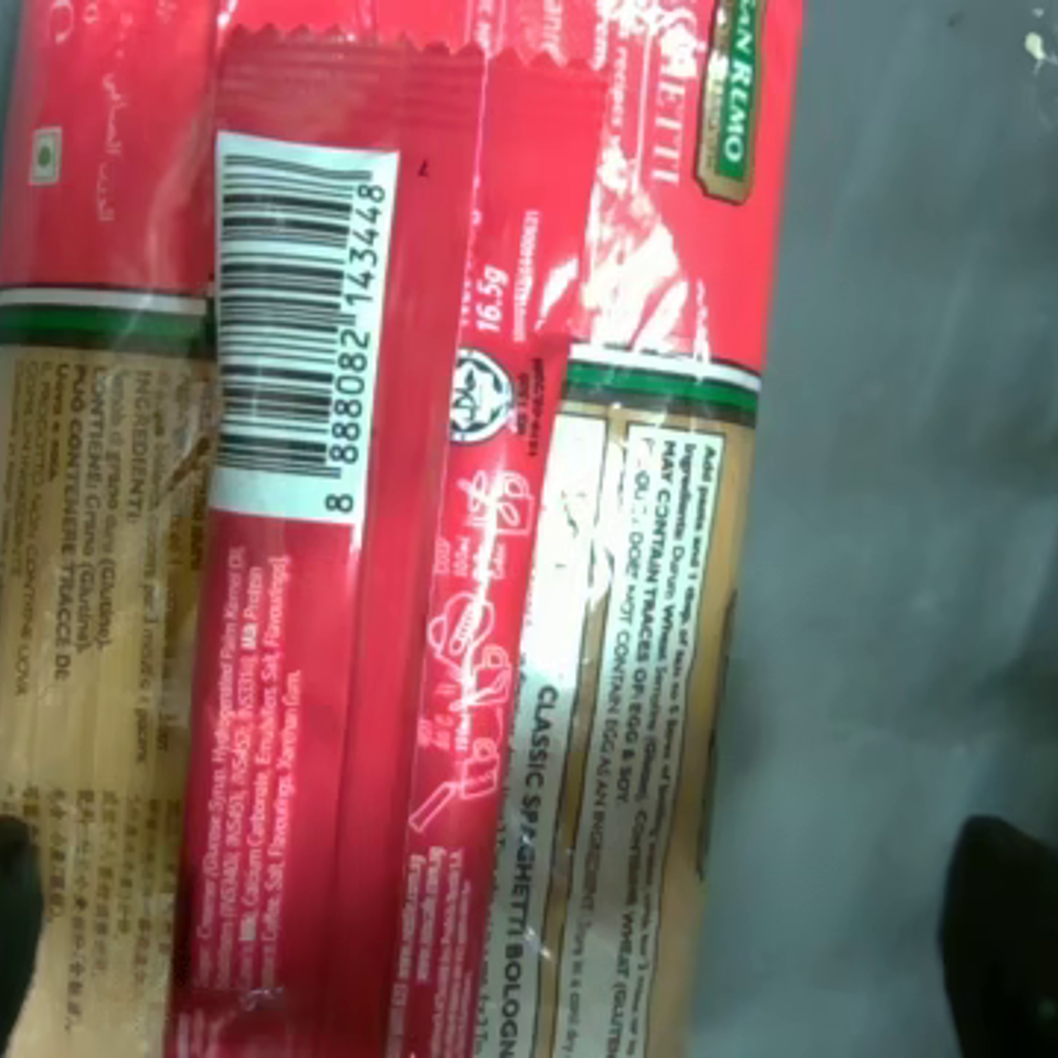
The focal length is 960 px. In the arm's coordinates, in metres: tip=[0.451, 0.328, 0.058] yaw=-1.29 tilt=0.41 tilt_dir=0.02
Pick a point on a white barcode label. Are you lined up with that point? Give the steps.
White barcode label: at (307, 195)
Spot straight below the gripper: (465, 869)
Gap right in the image ≈ -0.015 m
Gap up in the image ≈ 0.063 m
Image right, in the arm's axes = (cos(yaw), sin(yaw)) = (cos(-1.29), sin(-1.29)) = (0.277, -0.961)
Image up, in the arm's axes = (-sin(yaw), cos(yaw)) = (0.961, 0.277)
Move = gap right × image right + gap up × image up = -0.015 × (0.277, -0.961) + 0.063 × (0.961, 0.277) = (0.056, 0.032) m
Target = tip + move = (0.451, 0.328) + (0.056, 0.032) = (0.507, 0.360) m
Length of the move = √(0.056² + 0.032²) = 0.064 m
Lined up (within 0.02 m)? 0.064 ≥ 0.02, so no
